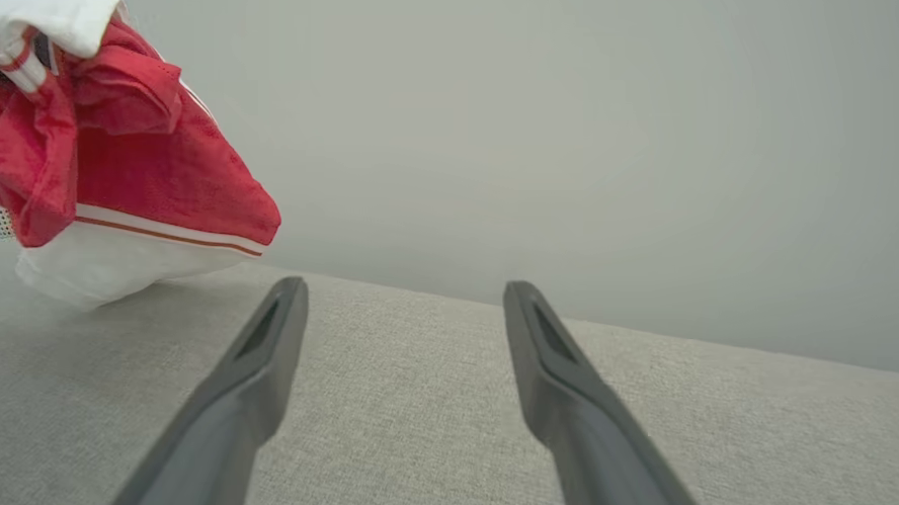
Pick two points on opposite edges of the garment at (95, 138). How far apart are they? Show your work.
Actual span ≈ 11.2 cm
Edge pixels: (16, 240), (160, 57)
Apparent span = sqrt((160 - 16)^2 + (240 - 57)^2) = 233 px
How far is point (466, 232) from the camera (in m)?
0.616
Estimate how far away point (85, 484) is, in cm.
24.3
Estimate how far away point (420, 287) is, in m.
0.674
